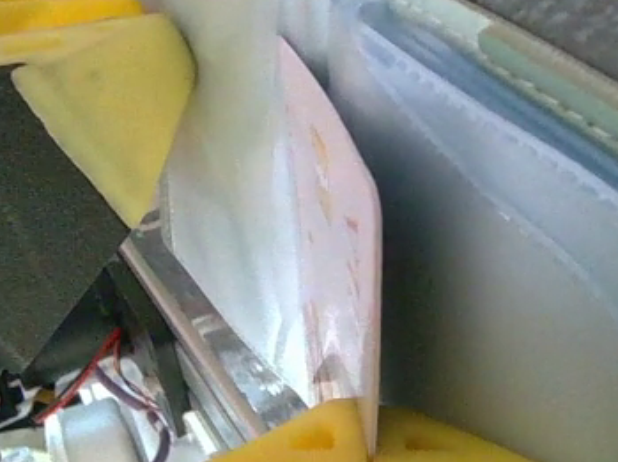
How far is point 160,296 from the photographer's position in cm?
31.0

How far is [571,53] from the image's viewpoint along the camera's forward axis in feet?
0.193

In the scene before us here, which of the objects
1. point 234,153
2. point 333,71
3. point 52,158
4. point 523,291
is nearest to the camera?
point 523,291

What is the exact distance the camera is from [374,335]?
0.268 feet

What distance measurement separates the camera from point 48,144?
11.9 centimetres

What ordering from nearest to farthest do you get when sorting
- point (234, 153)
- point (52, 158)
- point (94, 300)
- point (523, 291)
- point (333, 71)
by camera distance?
point (523, 291) → point (333, 71) → point (52, 158) → point (234, 153) → point (94, 300)

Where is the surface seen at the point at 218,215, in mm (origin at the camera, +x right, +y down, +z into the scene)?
(-20, -4, 161)

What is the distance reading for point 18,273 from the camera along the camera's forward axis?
126 mm

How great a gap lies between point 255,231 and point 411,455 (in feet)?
0.243

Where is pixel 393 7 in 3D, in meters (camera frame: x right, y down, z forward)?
(0.010, -0.026, 0.077)

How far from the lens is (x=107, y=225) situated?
0.130m

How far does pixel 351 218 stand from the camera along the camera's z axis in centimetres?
8.6

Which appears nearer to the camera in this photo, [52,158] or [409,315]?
[409,315]

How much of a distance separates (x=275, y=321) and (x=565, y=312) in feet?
0.295

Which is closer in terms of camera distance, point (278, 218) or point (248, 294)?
point (278, 218)

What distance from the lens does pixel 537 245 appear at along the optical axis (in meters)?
0.067

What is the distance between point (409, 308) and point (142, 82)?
71 mm

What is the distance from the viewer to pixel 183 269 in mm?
255

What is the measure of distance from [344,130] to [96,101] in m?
0.057

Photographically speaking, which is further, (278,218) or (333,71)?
(278,218)

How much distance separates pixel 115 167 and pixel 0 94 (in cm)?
2.3

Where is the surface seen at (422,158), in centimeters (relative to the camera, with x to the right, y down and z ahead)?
(1.3, -0.8, 7.9)
